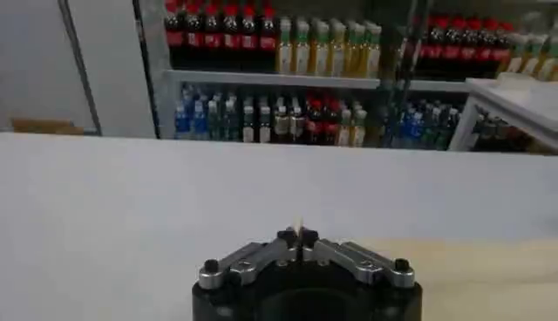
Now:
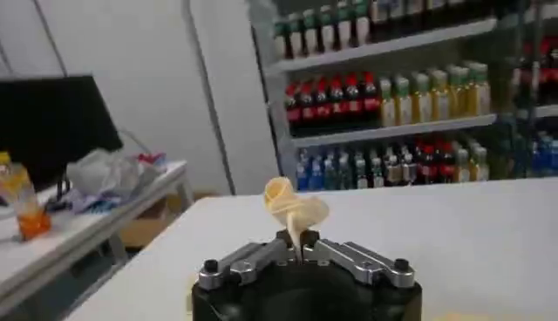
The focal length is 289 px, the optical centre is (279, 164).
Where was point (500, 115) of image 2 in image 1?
[383, 82]
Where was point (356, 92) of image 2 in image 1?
[252, 25]
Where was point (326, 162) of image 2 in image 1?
[210, 104]
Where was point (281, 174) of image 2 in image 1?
[153, 110]
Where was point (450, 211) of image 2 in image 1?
[328, 180]
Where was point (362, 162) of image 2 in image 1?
[250, 109]
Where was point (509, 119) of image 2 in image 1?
[389, 87]
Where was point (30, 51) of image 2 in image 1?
out of view
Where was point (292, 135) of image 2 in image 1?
[172, 65]
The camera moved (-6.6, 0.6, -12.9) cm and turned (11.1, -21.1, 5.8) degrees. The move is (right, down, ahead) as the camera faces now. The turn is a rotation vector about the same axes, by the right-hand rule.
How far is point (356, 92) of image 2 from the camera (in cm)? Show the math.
Same point in image 1: (252, 25)
Lens distortion: small
Without the rotation = (252, 25) rotated by (-11.1, 21.1, -5.8) degrees = (348, 85)
Parallax in x = 348 − 356 = -8 px, too small to triangulate
Depth ≈ 127.2 cm
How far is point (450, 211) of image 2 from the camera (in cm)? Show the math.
Same point in image 1: (328, 180)
Lens distortion: small
Without the rotation = (328, 180) rotated by (-11.1, 21.1, -5.8) degrees = (460, 233)
Parallax in y = 233 − 211 = 22 px
Pixels from centre = 233 − 164 = 69 px
Depth = (focal length × move down − pixels from centre × move ahead) / parallax = (289 × 0.6 − 69 × (-12.9)) / 22 = (173.4 − (-890.1)) / 22 = 1063.5 / 22 = 48.3 cm
